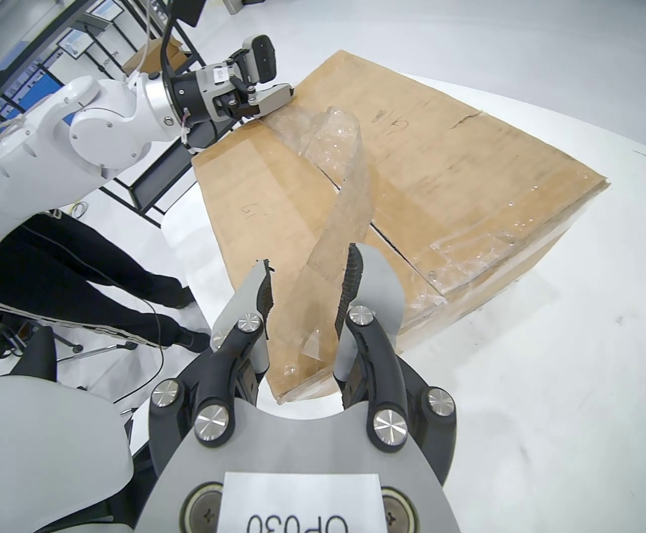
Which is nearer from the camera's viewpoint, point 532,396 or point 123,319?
point 532,396

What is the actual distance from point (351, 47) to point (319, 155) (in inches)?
88.28

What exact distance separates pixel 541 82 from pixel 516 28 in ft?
1.828

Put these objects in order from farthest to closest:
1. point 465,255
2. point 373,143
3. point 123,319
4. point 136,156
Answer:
1. point 123,319
2. point 136,156
3. point 373,143
4. point 465,255

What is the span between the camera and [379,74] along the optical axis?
9.10 inches

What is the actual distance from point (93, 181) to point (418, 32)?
2.202 metres

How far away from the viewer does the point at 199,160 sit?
291mm

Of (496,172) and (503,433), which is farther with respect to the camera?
(503,433)

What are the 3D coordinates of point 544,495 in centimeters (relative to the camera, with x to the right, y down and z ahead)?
(20.8, 20.5, 18.1)

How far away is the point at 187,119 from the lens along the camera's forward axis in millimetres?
290

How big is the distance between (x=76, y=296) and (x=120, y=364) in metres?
0.694

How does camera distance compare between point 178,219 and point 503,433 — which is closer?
point 503,433

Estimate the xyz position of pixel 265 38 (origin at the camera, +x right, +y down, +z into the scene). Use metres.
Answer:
(-0.057, -0.292, 0.300)

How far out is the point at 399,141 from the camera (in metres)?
0.186

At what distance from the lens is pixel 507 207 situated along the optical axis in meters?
0.144

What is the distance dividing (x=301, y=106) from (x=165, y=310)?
1.351 metres

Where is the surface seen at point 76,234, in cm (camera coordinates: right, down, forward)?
(-77.7, -9.2, 78.3)

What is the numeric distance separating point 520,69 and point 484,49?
28.7 cm

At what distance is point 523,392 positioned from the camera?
0.719 feet

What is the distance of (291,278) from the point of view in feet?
0.612

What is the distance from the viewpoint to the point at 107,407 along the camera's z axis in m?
0.354

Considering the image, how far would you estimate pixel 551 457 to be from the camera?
0.190 meters

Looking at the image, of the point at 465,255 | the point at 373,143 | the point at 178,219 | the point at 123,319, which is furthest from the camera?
the point at 123,319
